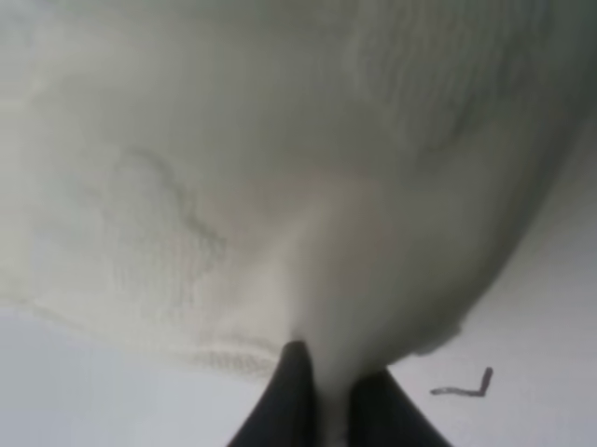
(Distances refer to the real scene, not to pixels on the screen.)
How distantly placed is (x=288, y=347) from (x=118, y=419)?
0.283 feet

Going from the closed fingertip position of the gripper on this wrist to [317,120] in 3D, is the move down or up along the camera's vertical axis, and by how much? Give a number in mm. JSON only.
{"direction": "up", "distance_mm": 51}

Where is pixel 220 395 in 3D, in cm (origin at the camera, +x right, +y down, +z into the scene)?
(-2.3, 4.7, 15.7)

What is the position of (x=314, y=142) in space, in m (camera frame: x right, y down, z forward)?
(0.002, -0.017, 0.112)

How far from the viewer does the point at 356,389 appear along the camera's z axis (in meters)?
0.10

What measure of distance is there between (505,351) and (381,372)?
0.139 ft

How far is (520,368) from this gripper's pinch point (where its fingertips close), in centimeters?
4.8

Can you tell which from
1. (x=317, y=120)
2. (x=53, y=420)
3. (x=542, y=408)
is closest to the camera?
(x=317, y=120)

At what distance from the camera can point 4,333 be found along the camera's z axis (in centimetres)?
16.3

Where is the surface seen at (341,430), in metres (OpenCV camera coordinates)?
(0.007, 0.037, 0.103)

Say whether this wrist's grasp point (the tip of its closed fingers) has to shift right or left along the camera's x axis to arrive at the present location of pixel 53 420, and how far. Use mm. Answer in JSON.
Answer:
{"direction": "left", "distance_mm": 81}

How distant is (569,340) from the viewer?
13.1 centimetres

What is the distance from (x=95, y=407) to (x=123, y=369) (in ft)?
0.08

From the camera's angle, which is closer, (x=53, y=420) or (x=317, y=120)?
(x=317, y=120)

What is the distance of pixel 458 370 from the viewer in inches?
5.29

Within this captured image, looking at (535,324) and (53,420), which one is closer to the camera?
(535,324)

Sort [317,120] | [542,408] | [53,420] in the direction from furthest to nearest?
1. [53,420]
2. [542,408]
3. [317,120]

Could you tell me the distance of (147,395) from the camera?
16.9 cm

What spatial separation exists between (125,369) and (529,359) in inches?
4.17

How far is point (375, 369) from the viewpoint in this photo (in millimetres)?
104

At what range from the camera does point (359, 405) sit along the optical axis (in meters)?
0.10

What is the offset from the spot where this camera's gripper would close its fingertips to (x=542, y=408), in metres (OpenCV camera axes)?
(0.055, 0.014, 0.016)

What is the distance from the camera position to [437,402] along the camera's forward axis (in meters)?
0.14

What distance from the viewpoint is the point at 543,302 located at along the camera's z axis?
0.12 meters

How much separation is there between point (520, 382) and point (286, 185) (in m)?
0.07

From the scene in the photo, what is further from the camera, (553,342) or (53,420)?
(53,420)
